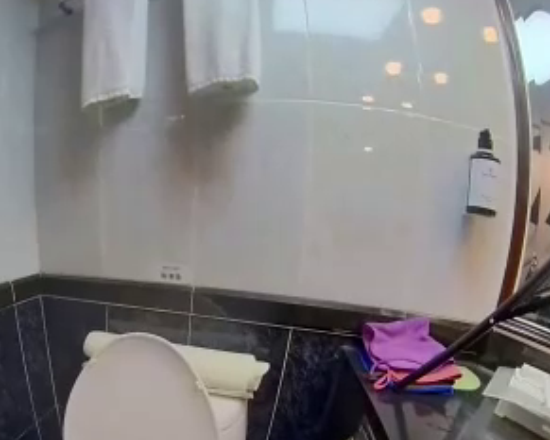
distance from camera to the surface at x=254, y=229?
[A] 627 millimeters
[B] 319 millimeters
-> A
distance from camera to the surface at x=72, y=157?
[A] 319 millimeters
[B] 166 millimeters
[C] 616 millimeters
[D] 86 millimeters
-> C
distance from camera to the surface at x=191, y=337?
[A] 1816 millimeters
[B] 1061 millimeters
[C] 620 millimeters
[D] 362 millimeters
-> C
